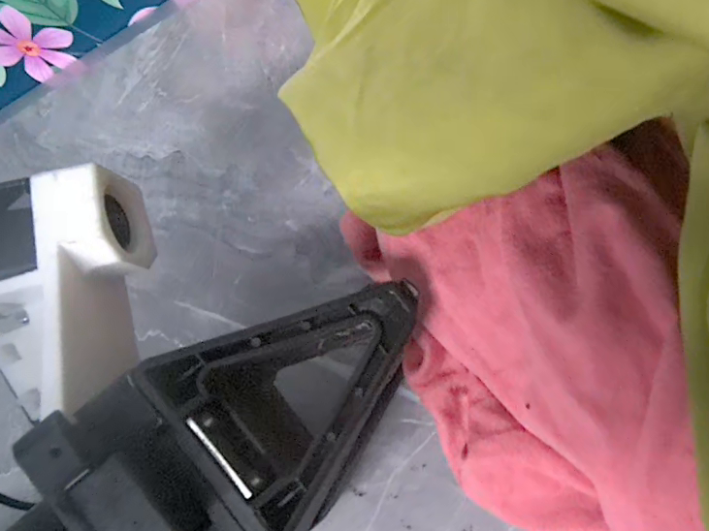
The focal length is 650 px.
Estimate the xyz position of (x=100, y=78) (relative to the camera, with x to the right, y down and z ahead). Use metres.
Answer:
(-0.145, -0.106, 0.470)

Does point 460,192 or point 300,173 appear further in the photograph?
point 300,173

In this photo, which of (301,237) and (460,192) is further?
(301,237)

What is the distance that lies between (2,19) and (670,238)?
0.478 metres

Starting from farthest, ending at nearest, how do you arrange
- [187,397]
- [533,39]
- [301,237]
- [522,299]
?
[301,237]
[187,397]
[522,299]
[533,39]

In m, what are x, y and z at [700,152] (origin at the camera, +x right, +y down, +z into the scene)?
(0.069, -0.022, 0.120)

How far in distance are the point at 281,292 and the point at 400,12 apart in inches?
6.03

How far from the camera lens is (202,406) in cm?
20.7

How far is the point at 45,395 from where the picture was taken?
0.226m

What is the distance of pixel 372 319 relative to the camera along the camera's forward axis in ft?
0.714

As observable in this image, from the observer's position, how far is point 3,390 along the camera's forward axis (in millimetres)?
442

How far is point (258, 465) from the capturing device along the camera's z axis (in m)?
0.207

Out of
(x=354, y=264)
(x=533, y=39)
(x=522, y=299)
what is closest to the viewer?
(x=533, y=39)

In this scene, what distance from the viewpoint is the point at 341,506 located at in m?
0.268

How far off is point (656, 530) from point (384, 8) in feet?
0.529

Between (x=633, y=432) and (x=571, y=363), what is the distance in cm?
2.4

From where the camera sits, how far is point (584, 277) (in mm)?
163

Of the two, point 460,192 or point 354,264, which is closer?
point 460,192

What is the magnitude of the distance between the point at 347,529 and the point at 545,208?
0.491ft

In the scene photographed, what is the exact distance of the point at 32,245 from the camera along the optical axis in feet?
0.785

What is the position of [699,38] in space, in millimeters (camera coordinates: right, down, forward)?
(59, -37, 103)

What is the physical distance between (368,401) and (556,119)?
0.104 meters

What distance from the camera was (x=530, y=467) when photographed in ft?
0.669
